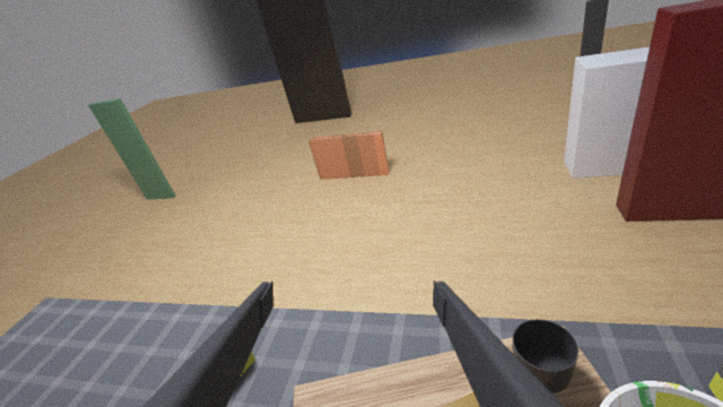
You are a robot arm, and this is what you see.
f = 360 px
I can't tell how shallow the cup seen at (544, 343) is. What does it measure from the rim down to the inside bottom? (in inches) 1.3 inches.
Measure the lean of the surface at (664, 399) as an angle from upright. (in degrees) 19°.
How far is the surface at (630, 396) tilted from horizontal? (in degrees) 77°.
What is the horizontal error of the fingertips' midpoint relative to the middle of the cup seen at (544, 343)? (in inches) 6.1 inches.
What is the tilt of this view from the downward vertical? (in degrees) 58°.
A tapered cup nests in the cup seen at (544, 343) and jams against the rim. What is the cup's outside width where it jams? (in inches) 1.9 inches.
